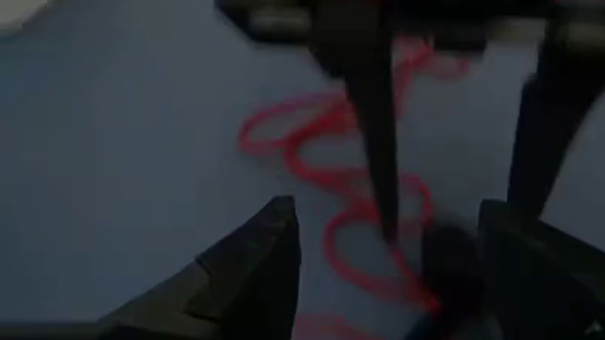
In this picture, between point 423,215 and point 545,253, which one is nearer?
point 545,253

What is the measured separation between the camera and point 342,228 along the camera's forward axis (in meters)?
0.23

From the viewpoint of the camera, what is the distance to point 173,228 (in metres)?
0.24

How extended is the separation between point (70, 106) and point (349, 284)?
187 mm

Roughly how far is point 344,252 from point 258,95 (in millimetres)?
115

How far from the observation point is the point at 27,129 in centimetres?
27.9

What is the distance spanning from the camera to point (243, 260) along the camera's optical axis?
78mm

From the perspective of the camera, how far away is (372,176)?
0.18 meters

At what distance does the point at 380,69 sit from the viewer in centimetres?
16.7

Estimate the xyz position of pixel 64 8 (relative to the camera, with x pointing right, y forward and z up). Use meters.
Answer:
(-0.165, 0.359, 0.113)

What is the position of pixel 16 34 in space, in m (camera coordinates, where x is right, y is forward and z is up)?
(-0.185, 0.338, 0.088)

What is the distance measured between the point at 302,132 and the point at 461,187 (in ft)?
0.29

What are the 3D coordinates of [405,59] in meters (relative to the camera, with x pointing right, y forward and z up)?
(0.067, 0.318, 0.071)

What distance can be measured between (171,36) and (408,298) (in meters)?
0.23

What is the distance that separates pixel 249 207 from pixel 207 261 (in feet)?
0.54

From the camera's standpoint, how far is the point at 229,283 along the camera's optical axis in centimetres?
7.0

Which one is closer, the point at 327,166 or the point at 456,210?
the point at 456,210

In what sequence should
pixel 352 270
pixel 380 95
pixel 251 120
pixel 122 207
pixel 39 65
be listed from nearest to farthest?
pixel 380 95 < pixel 352 270 < pixel 122 207 < pixel 251 120 < pixel 39 65

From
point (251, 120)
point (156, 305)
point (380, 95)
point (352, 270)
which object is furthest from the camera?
point (251, 120)

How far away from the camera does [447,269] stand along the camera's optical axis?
20.9cm

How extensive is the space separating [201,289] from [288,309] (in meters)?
0.03

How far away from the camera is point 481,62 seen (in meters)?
0.32
